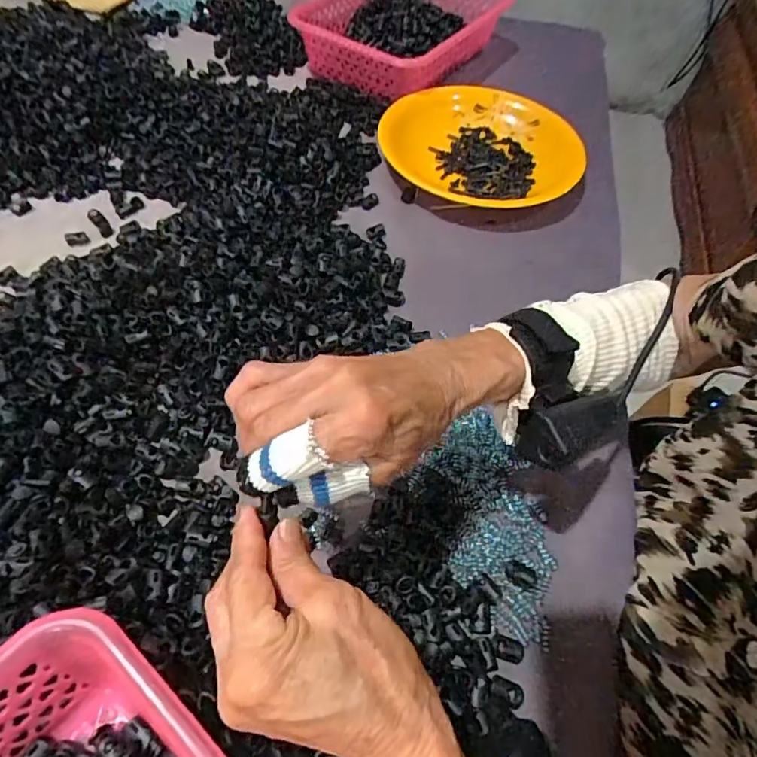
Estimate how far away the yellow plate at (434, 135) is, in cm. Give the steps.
Edges: (376, 137), (586, 156)
Actual size ≈ 25.9 cm
Size in pixels = sqrt((586 - 376)^2 + (156 - 137)^2) = 211 px
Focal length ≈ 510 px
Distance from the camera = focal length * actual size / size in pixels = 510 * 25.9 / 211 = 62.6 cm
